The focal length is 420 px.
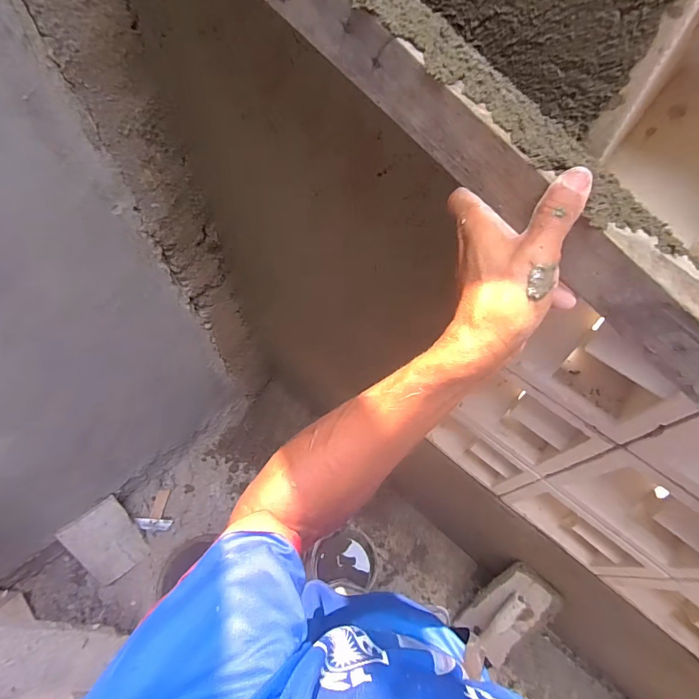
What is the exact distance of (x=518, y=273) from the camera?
0.24m

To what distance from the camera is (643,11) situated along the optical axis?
0.686ft

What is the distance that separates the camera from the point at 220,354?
1132 mm

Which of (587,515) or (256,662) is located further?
(587,515)

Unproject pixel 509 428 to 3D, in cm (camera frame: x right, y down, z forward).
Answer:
(25.0, 12.3, 65.4)

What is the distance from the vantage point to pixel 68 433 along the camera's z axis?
98.3 centimetres

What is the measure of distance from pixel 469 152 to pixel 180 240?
63.8cm

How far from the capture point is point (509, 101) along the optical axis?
0.25 m

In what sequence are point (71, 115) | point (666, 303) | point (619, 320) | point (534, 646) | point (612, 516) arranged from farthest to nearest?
point (534, 646) → point (612, 516) → point (71, 115) → point (619, 320) → point (666, 303)

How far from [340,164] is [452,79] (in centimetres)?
21.6

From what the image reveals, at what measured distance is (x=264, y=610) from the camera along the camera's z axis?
0.824 feet

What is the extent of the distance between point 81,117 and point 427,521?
1.30m

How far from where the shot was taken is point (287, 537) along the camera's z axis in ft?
0.99

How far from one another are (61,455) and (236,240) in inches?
27.03

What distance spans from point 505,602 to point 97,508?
1.12 m

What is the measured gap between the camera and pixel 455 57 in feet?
0.82

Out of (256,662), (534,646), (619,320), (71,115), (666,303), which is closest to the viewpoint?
(256,662)

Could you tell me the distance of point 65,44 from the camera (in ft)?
1.52

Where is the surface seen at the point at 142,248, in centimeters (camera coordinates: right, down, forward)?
(-36.4, -17.7, 72.6)

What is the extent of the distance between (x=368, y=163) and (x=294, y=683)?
0.42 m

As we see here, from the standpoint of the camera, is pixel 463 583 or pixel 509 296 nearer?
pixel 509 296

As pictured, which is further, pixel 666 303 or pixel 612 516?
pixel 612 516

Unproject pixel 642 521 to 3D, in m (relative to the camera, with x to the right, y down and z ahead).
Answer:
(0.402, 0.236, 0.579)
